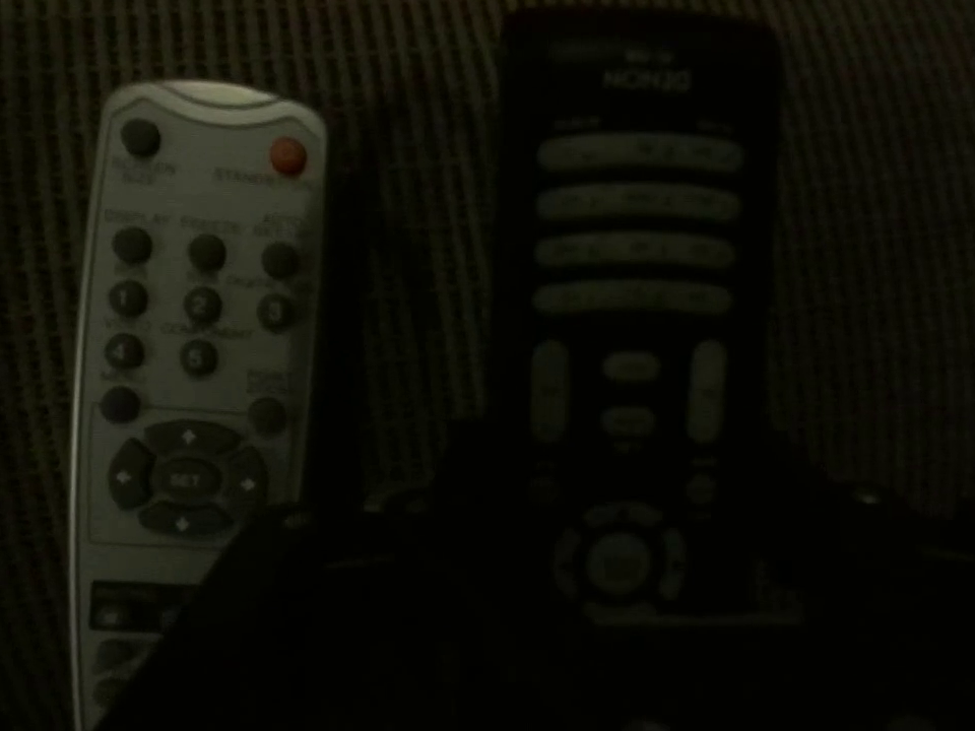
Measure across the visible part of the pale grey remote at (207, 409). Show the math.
Real size ≈ 4.5 cm
Edge pixels: (74, 400), (305, 416)
Size in the image = √((305 - 74)² + (416 - 400)²) = 232 px
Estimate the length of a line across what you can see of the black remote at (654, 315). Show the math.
Real size ≈ 4.9 cm
Edge pixels: (492, 314), (765, 317)
Size in the image = √((765 - 492)² + (317 - 314)²) = 273 px
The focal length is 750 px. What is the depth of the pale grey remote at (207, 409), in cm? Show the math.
Depth = focal length × real size / size in the image = 750 × 4.5 / 232 = 14.5 cm
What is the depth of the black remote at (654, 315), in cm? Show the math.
Depth = focal length × real size / size in the image = 750 × 4.9 / 273 = 13.5 cm
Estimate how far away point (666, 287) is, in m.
0.129
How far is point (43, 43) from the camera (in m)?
0.172
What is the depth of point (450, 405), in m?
0.184
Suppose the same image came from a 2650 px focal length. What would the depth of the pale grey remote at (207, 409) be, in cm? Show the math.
Depth = focal length × real size / size in the image = 2650 × 4.5 / 232 = 51.4 cm
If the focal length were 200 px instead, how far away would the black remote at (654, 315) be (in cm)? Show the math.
Depth = focal length × real size / size in the image = 200 × 4.9 / 273 = 3.6 cm
